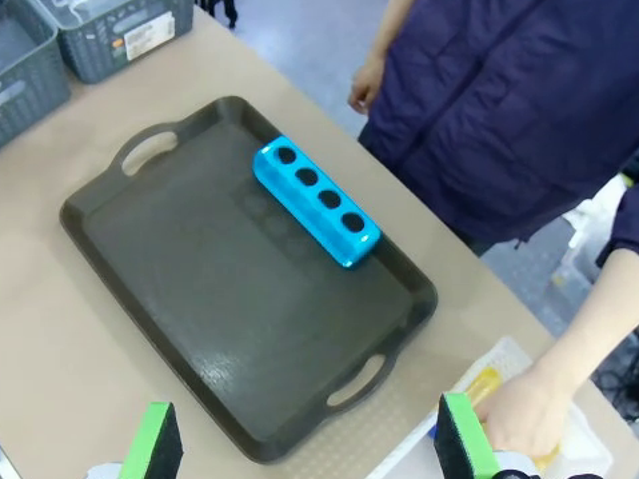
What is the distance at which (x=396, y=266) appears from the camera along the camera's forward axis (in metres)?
0.569

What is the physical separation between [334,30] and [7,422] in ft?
6.630

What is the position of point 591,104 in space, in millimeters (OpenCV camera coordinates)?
(297, -151, 461)

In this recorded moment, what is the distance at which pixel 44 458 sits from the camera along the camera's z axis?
1.422 feet

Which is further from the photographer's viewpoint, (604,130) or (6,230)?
(6,230)

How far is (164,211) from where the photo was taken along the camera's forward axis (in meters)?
0.572

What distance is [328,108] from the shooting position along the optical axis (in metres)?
1.845

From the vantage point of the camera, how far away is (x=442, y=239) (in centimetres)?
61.7

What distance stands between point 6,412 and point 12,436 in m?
0.029

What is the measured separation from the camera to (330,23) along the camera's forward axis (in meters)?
2.067

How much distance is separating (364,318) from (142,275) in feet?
0.862

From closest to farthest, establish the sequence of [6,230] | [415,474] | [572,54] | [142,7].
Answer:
[572,54]
[415,474]
[6,230]
[142,7]

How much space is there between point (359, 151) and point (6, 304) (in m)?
0.499

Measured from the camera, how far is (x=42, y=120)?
0.608 metres

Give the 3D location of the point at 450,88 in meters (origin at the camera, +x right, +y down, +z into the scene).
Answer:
(0.164, -0.191, 0.578)

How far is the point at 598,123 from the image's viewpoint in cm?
47.3

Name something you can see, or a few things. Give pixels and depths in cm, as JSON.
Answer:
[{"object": "tubes", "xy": [482, 388], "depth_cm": 47.2}]

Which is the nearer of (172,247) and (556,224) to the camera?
(172,247)
